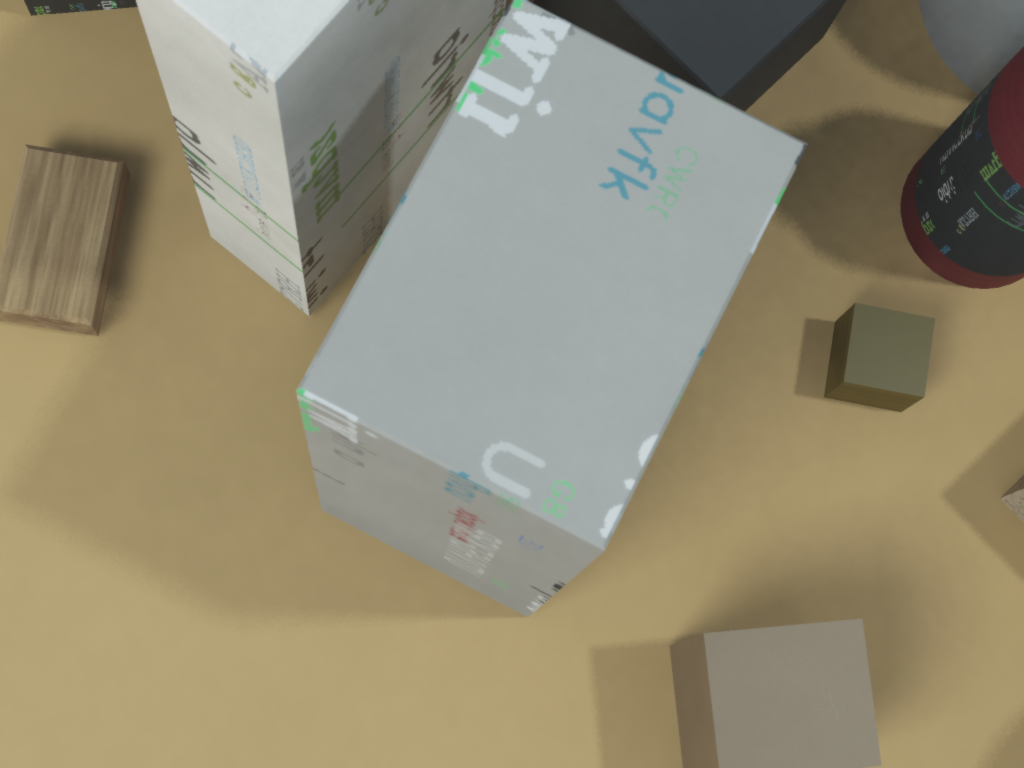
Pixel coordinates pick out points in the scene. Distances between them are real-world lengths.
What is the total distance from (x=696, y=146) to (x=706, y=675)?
0.521ft

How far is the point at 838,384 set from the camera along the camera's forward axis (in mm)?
514

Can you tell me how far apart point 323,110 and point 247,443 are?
6.14 inches

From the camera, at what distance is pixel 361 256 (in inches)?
20.77

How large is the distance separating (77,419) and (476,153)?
0.20m

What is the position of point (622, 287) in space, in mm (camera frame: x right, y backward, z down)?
(21, -350, -19)

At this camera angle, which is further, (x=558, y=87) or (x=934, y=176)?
(x=934, y=176)

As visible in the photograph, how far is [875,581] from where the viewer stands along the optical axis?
0.52 meters

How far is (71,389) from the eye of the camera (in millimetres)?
515

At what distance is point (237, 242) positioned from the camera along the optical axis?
0.50 metres

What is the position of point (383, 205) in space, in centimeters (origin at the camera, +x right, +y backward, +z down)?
(-3.5, -50.4, -4.9)

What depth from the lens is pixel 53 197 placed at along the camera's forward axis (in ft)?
1.67

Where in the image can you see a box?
(537, 308)

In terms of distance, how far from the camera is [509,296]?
34.8 cm

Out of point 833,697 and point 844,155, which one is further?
point 844,155

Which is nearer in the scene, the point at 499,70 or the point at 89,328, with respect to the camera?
the point at 499,70

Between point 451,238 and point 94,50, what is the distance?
0.744 feet

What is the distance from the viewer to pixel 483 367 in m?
0.34
